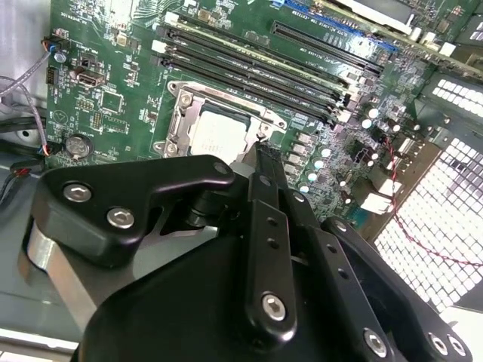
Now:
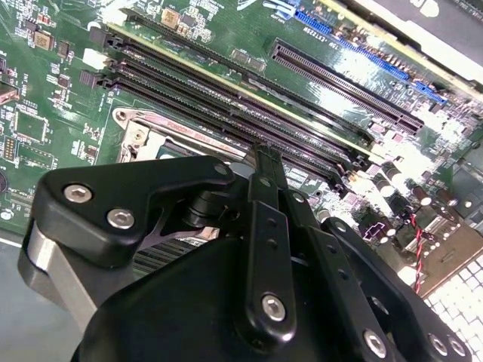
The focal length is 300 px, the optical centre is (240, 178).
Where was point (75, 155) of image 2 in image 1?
[141, 120]
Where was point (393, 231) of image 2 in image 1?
[376, 155]
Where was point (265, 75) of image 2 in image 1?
[269, 47]
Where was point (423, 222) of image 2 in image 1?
[397, 146]
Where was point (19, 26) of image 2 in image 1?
[107, 32]
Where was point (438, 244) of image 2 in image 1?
[411, 162]
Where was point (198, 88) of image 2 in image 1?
[225, 61]
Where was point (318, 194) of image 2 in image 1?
[317, 133]
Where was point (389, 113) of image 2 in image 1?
[358, 64]
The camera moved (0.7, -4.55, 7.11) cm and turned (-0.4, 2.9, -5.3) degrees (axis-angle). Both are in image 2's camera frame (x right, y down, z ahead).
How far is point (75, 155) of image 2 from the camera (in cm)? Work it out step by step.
In image 1: (141, 120)
Lens distortion: small
Corrected for the turn = (141, 120) rotated by (0.4, -2.9, 5.3) degrees = (130, 107)
Parallax in x = 130 − 75 = 55 px
Pixels from centre = 130 − 240 = -110 px
Depth = (focal length × move right − pixels from centre × move ahead) / parallax = (300 × 0.7 − (-110) × 7.11) / 55 = (210 − (-782.1)) / 55 = 992.1 / 55 = 18.0 cm
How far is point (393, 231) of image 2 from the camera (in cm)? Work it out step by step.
In image 1: (376, 155)
Lens distortion: small
Corrected for the turn = (376, 155) rotated by (0.4, -2.9, 5.3) degrees = (360, 165)
Parallax in y = 165 − 231 = -66 px
Pixels from centre = 165 − 178 = -13 px
Depth = (focal length × move down − pixels from centre × move ahead) / parallax = (300 × (-4.55) − (-13) × 7.11) / (-66) = (-1365 − (-92.43)) / (-66) = -1272.57 / (-66) = 19.3 cm
